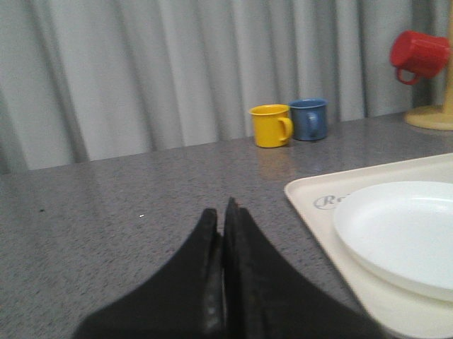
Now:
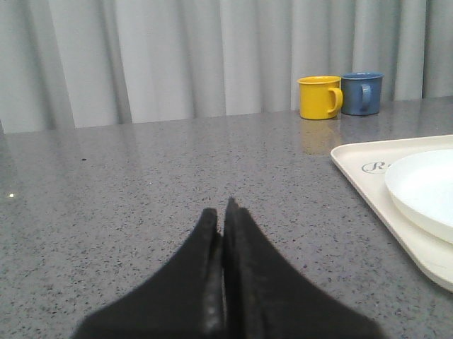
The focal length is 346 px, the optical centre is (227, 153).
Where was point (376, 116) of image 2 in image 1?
[325, 140]
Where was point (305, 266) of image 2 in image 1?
hidden
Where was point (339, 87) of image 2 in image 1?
[288, 116]
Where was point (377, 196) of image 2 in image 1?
[329, 237]
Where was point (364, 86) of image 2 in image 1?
[311, 114]
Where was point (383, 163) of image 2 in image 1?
[333, 197]
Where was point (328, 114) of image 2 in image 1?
[281, 141]
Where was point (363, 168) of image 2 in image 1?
[315, 204]
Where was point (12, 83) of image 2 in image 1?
out of view
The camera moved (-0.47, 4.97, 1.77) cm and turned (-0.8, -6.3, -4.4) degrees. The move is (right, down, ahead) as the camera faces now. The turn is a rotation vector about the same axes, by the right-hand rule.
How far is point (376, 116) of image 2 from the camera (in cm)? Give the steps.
Match in image 1: (325, 140)
Lens distortion: small
With the camera's turn undone = (325, 140) rotated by (0.8, 6.3, 4.4) degrees = (369, 144)
Parallax in y = 144 - 116 = 28 px
Pixels from centre = 144 - 153 = -9 px
Depth = (focal length · move down - pixels from centre · move ahead) / parallax = (346 · 4.97 - (-9) · 1.77) / 28 = (1719.62 - (-15.93)) / 28 = 1735.55 / 28 = 62.0 cm
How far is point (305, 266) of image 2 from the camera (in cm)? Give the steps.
Match in image 1: hidden, so can't triangulate
Depth ≈ 25.1 cm
